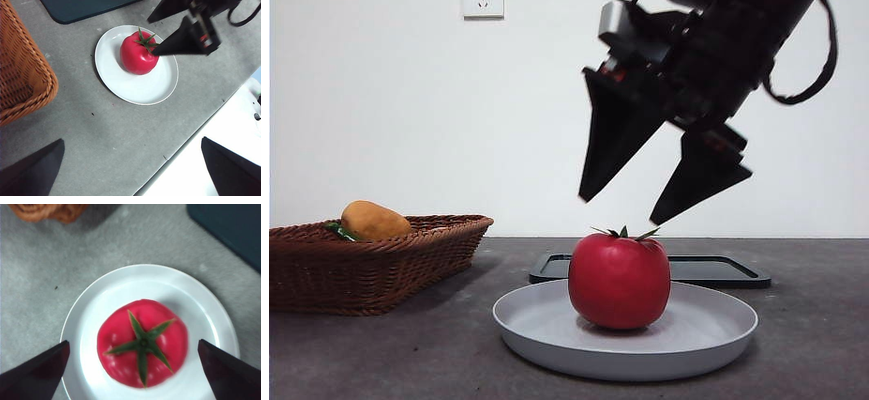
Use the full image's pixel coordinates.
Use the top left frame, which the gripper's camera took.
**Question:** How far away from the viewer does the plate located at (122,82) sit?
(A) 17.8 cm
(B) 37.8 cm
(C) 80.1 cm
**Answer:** (B) 37.8 cm

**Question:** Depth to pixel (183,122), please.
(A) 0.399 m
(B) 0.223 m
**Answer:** (A) 0.399 m

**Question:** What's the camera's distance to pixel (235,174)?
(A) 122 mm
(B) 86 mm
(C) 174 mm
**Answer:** (B) 86 mm

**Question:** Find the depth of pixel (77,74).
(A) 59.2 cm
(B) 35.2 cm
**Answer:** (B) 35.2 cm

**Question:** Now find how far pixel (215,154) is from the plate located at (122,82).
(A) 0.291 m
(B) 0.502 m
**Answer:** (A) 0.291 m

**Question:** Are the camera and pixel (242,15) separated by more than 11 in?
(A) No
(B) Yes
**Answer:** (B) Yes

